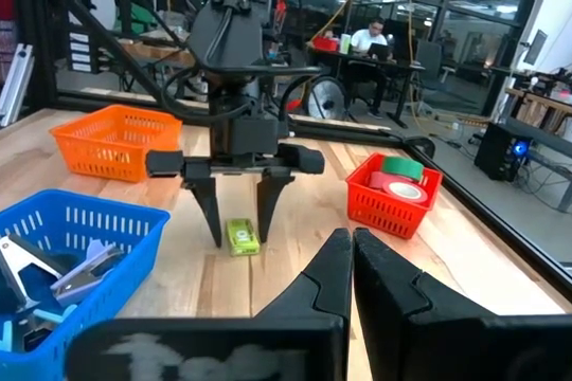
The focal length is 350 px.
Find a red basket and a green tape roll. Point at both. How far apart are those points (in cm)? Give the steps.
Red basket: at (392, 215), depth ≈ 45.4 cm
Green tape roll: at (398, 165), depth ≈ 52.8 cm
Difference in the image plane ≈ 7.5 cm
Depth difference = 52.8 − 45.4 = 7.4 cm
Total distance = √(difference in the image plane² + depth difference²) = √(7.5² + 7.4²) = 10.5 cm
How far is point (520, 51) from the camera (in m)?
3.527
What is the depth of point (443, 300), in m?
0.064
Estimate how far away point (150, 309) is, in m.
0.282
